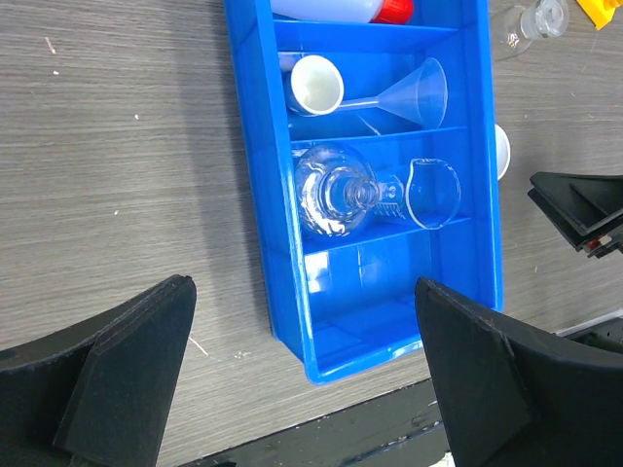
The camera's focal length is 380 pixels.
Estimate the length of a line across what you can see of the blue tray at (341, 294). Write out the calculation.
Physical size: about 26.3 cm
Edges: (357, 24), (377, 364)
Size in pixels = sqrt((377 - 357)^2 + (364 - 24)^2) = 341 px
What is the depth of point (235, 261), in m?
0.324
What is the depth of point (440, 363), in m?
0.120
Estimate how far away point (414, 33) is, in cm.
31.8
